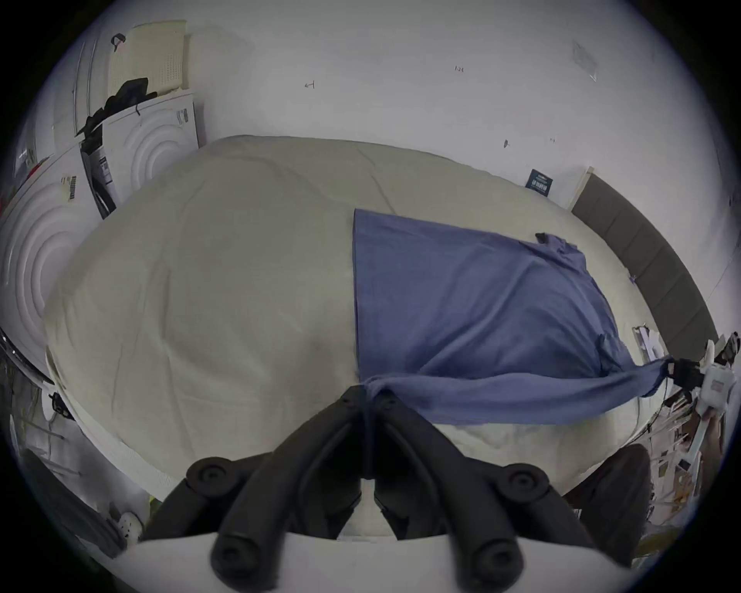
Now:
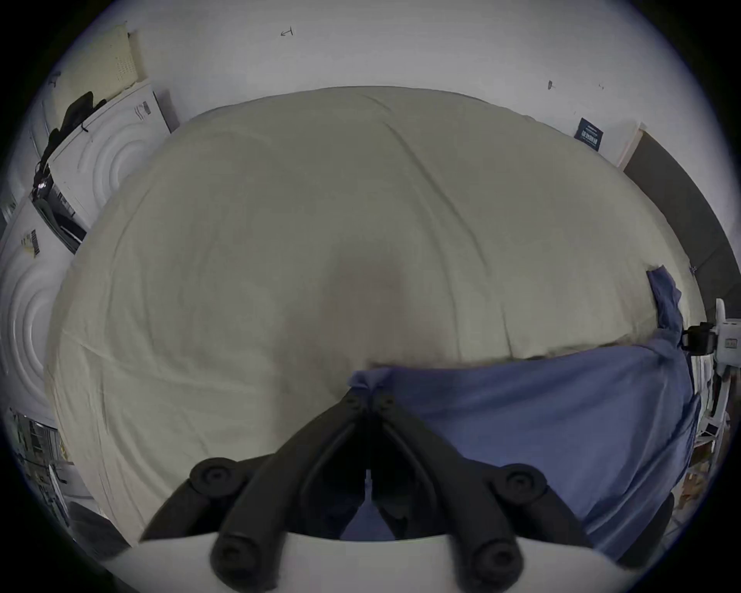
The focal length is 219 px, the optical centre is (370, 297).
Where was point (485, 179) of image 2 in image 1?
[421, 208]
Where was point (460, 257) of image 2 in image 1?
[398, 234]
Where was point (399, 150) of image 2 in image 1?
[376, 191]
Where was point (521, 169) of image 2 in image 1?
[449, 204]
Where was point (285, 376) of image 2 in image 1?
[321, 261]
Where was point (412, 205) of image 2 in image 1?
[379, 215]
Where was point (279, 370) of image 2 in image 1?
[319, 259]
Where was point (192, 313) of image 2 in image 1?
[269, 240]
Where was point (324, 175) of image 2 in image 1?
[338, 198]
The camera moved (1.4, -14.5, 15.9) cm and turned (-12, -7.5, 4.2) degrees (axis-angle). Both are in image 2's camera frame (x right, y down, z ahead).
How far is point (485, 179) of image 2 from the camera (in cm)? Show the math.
Match in image 1: (421, 208)
Lens distortion: too large to triangulate
Depth ≈ 19.4 cm
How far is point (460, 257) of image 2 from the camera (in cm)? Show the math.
Match in image 1: (398, 234)
Lens distortion: small
Without the rotation = (398, 234) rotated by (12, 7.5, -4.2) degrees = (425, 174)
Shift in y = 174 − 257 = -83 px
Pixels from centre = 174 − 297 = -123 px
Depth = (focal length × move down − pixels from centre × move ahead) / shift = (219 × (-14.5) − (-123) × 15.9) / (-83) = (-3175.5 − (-1955.7)) / (-83) = -1219.8 / (-83) = 14.7 cm
